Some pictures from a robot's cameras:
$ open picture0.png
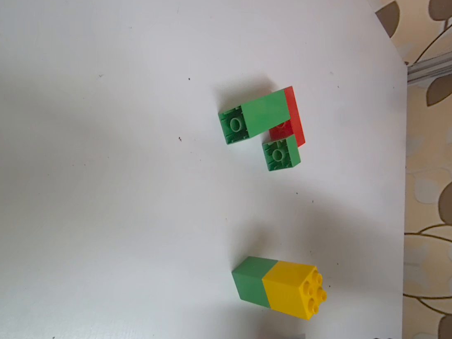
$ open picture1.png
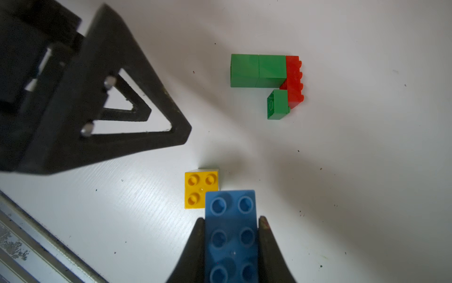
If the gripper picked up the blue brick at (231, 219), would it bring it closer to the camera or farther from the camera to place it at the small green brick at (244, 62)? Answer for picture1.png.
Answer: farther
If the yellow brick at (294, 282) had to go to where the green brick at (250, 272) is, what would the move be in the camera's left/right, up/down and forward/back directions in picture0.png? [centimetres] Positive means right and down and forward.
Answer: (-3.0, +0.0, +3.4)
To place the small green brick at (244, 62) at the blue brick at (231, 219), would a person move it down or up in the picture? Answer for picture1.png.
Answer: down
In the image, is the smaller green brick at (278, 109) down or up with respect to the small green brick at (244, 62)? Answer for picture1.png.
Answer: down
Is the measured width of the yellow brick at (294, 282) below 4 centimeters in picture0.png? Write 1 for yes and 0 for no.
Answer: 0
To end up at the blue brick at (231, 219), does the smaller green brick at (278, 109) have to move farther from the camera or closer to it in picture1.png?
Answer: closer
